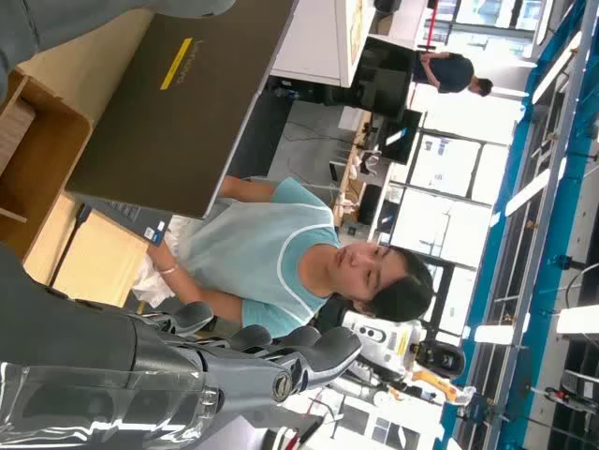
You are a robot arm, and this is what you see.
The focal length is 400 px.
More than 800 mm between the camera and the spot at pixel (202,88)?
No

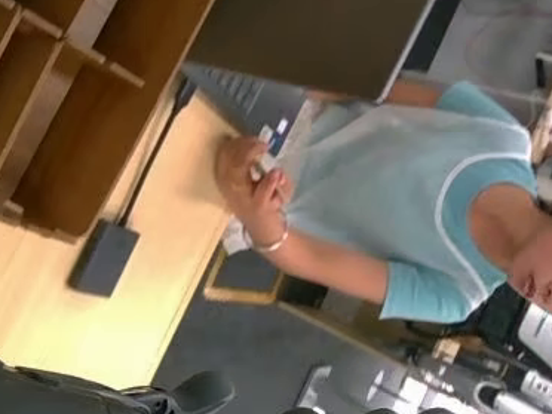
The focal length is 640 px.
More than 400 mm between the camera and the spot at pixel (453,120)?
Yes

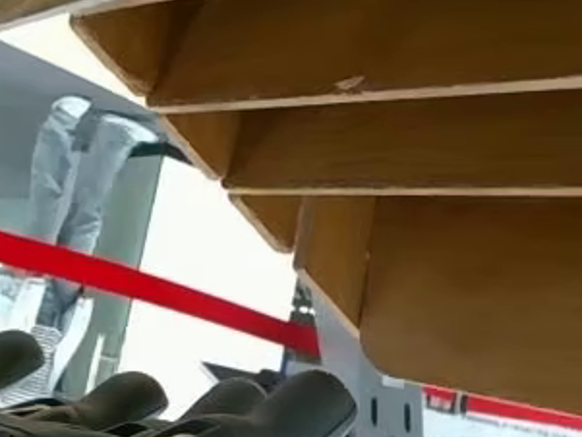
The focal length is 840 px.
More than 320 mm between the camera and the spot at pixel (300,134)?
No

